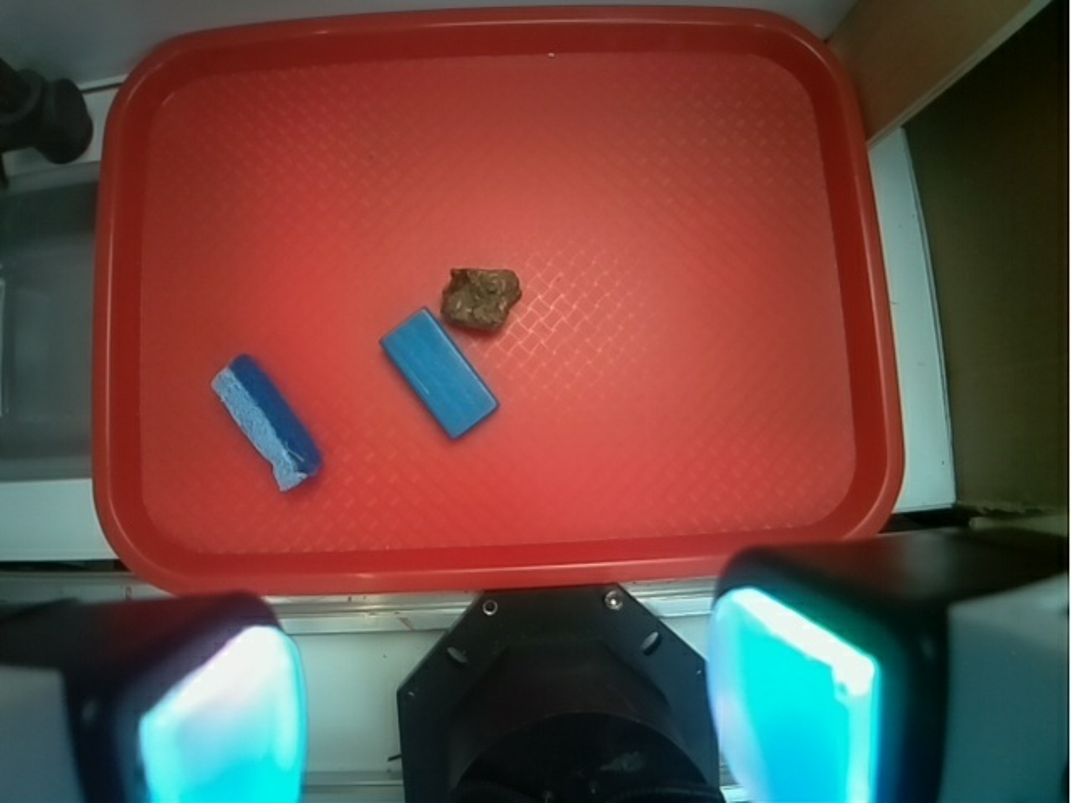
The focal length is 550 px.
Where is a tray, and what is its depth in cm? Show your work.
Location: (703, 203)
Edges: (94, 319), (885, 278)
Size in pixels = sqrt((885 - 94)^2 + (319 - 278)^2) = 792 px
Physical size ≈ 40.3 cm
Depth = focal length * physical size / size in pixels = 550 * 40.3 / 792 = 28.0 cm
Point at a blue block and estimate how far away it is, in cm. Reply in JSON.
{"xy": [439, 373], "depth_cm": 26.4}
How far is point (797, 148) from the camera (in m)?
0.287
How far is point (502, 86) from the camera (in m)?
0.289
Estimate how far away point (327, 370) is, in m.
0.277
